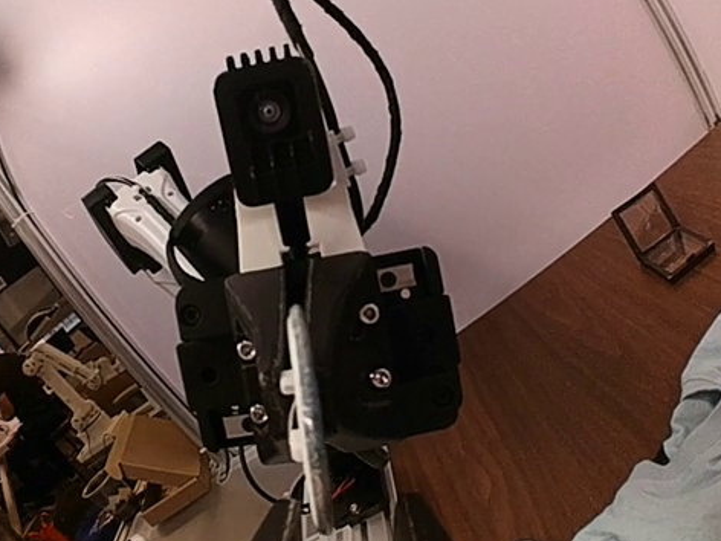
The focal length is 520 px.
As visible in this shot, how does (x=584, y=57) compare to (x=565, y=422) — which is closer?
(x=565, y=422)

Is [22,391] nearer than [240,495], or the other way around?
[240,495]

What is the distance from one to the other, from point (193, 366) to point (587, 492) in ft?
1.144

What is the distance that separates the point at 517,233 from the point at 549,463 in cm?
40.1

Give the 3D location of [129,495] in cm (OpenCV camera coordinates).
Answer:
(-42.8, 43.0, 84.8)

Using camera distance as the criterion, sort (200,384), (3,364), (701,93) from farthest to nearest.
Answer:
(3,364)
(701,93)
(200,384)

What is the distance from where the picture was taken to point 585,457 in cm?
40.7

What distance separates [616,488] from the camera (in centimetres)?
35.9

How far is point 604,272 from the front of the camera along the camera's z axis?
0.610 meters

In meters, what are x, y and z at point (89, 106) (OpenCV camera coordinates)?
(-0.390, -0.233, 0.650)

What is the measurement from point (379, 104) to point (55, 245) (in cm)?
53.3

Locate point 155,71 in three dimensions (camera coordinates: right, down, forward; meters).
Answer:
(-0.285, -0.275, 0.646)

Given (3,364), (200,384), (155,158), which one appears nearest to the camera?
(200,384)

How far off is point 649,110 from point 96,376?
4.504 feet

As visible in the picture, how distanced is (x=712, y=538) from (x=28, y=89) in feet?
3.024

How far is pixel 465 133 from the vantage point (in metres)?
0.707

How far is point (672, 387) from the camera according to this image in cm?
39.9

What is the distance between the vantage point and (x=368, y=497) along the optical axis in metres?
0.528

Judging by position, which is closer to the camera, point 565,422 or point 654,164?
point 565,422

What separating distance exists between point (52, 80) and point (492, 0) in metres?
0.655

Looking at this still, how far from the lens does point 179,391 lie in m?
0.798

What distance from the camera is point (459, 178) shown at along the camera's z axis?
723 mm

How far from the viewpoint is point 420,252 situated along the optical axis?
7.73 inches
